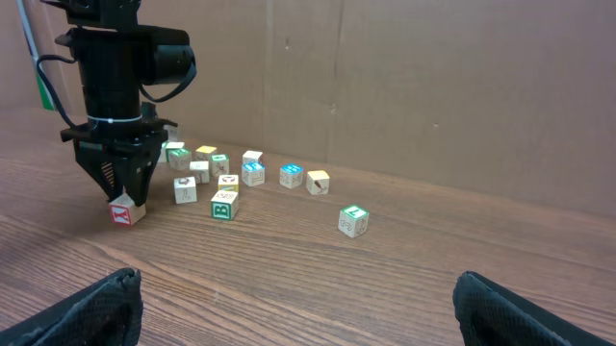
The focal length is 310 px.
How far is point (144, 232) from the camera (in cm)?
40.7
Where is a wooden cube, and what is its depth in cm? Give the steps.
Position in the image: (185, 184)
Edges: (184, 178), (186, 202)
Size in the image = sqrt((186 - 184)^2 + (202 - 178)^2) = 24 px
Actual size: about 3.7 cm
Distance = focal length * actual size / size in the image = 310 * 3.7 / 24 = 47.8 cm
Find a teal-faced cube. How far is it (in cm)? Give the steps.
Position in the image: (292, 172)
Edges: (291, 163), (291, 187)
Size in the image = 187 - 163 = 24 px
Actual size: about 4.1 cm
Distance = focal length * actual size / size in the image = 310 * 4.1 / 24 = 53.0 cm
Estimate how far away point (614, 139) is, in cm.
48.1
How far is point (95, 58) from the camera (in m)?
0.33
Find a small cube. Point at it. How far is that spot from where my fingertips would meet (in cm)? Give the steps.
Where the fingertips would meet: pixel (304, 286), depth: about 9.5 cm
Small cube: pixel (353, 215), depth: about 41.8 cm
Forward = object depth - fingertip depth = 41.8 - 9.5 = 32.3 cm
Right of the fingertips: about 6.5 cm
Down from the fingertips: about 2.4 cm
Total distance = sqrt(forward^2 + right^2 + down^2) = sqrt(32.3^2 + 6.5^2 + 2.4^2) = 33.0 cm
